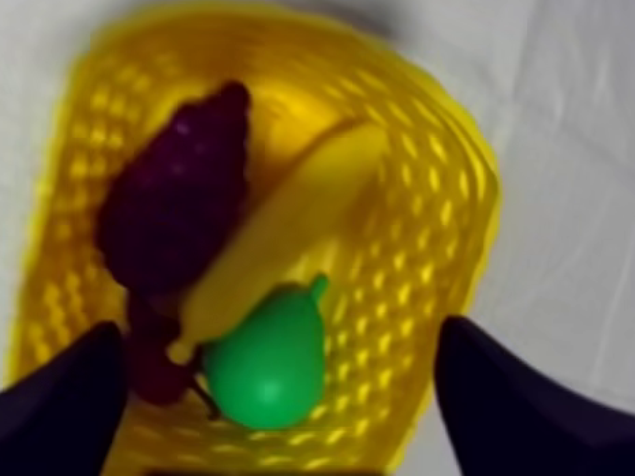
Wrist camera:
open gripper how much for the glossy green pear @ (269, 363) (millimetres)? My estimate is 61mm.
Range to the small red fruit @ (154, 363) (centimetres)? Its depth is about 24.9cm.
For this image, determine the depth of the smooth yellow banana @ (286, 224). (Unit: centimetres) I'd say 26.3cm.
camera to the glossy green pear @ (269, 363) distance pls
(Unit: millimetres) The camera is 252mm from the glossy green pear @ (269, 363).
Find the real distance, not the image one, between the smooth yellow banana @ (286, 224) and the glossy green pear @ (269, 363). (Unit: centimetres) Close to 6.9cm.
